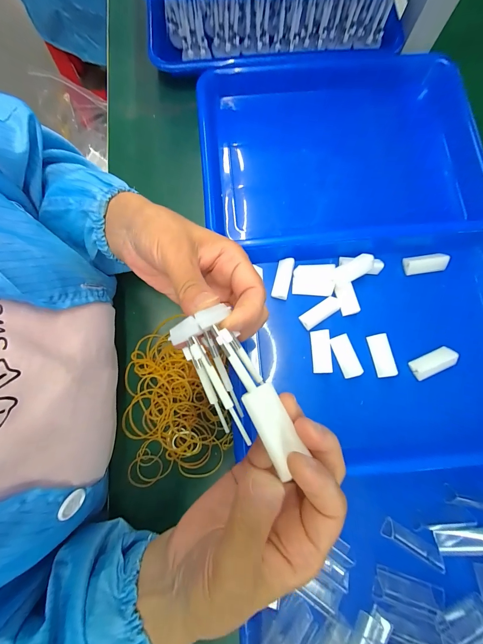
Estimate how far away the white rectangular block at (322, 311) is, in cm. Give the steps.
Opposite edges: (302, 324), (339, 299)
Physical span ≈ 5.0 cm
Span in pixels = √((339 − 302)² + (324 − 299)²) = 45 px
Focal length ≈ 270 px
Distance = focal length × physical span ÷ span in pixels = 270 × 5.0 ÷ 45 = 30.0 cm
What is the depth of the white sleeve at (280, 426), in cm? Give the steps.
Opposite edges: (245, 393), (291, 479)
Physical span ≈ 5.1 cm
Span in pixels = √((291 − 245)² + (479 − 393)²) = 98 px
Distance = focal length × physical span ÷ span in pixels = 270 × 5.1 ÷ 98 = 14.1 cm
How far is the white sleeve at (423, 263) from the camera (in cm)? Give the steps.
Opposite edges: (402, 266), (450, 260)
Physical span ≈ 5.6 cm
Span in pixels = √((450 − 402)² + (266 − 260)²) = 48 px
Distance = focal length × physical span ÷ span in pixels = 270 × 5.6 ÷ 48 = 31.5 cm
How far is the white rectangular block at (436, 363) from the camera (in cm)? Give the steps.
Opposite edges: (412, 373), (457, 352)
Physical span ≈ 5.4 cm
Span in pixels = √((457 − 412)² + (373 − 352)²) = 50 px
Distance = focal length × physical span ÷ span in pixels = 270 × 5.4 ÷ 50 = 29.2 cm
